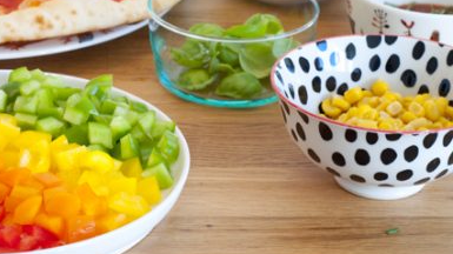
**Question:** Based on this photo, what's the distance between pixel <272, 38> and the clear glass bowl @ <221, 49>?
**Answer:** Pixel <272, 38> and the clear glass bowl @ <221, 49> are 3.7 centimetres apart.

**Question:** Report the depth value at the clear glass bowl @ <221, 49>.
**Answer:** Along the camera's viewing axis, the clear glass bowl @ <221, 49> is 103.1 centimetres out.

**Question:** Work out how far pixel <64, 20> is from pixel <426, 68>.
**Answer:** In the real scene, pixel <64, 20> and pixel <426, 68> are separated by 23.9 centimetres, point to point.

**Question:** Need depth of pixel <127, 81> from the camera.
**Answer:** The camera sees pixel <127, 81> at a depth of 107.3 centimetres.

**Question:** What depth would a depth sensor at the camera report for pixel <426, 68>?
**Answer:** The estimated depth of pixel <426, 68> from the camera is 96.9 centimetres.

